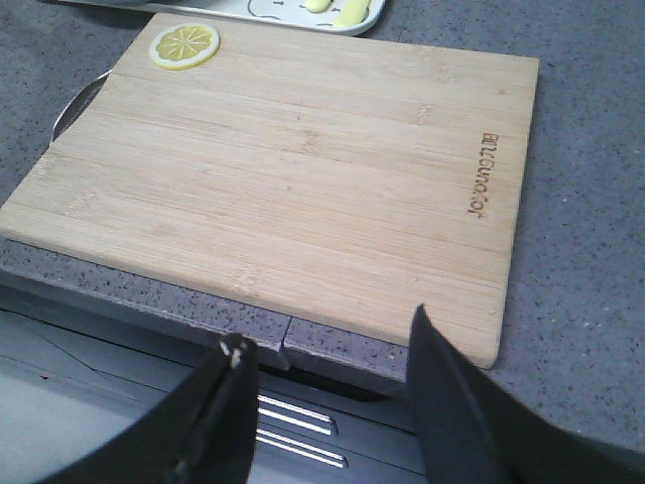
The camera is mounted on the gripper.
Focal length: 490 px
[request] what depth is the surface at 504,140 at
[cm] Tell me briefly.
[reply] Roughly 33.1 cm.
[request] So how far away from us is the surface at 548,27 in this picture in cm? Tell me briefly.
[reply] Roughly 41.7 cm.
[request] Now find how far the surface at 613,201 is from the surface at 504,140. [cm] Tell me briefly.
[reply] Roughly 7.7 cm in a straight line.
